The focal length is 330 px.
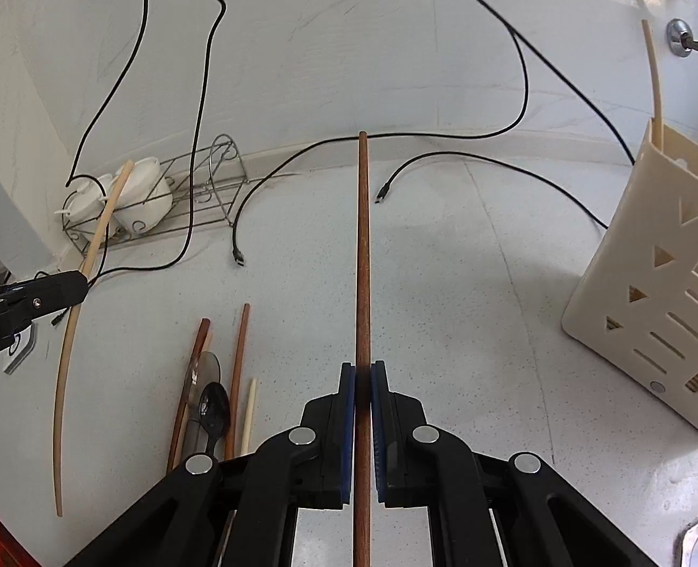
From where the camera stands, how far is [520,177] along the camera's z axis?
359 mm

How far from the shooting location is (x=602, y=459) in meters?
0.16

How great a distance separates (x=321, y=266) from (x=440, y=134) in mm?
223

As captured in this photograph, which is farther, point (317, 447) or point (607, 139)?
point (607, 139)

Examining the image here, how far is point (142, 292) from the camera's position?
0.34 m

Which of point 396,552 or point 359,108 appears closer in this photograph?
point 396,552

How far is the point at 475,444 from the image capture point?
191 mm

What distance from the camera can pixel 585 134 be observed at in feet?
1.15

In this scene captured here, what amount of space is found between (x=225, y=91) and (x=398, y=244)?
0.29 meters

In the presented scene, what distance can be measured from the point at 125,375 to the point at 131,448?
0.08 meters

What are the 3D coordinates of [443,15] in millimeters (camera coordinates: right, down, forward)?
(100, -296, 263)

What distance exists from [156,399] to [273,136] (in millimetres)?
343

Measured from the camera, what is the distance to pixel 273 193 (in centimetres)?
41.1

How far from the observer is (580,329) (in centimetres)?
20.7

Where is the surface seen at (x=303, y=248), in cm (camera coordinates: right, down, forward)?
(-4.6, -3.6, 33.6)

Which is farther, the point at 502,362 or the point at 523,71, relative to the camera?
the point at 523,71

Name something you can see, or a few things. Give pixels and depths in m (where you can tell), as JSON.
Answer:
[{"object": "short pale chopstick", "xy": [249, 414], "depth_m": 0.229}, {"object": "black spoon", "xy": [214, 404], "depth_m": 0.225}, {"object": "dark brown chopstick", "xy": [362, 253]}]

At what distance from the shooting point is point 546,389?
0.20 m
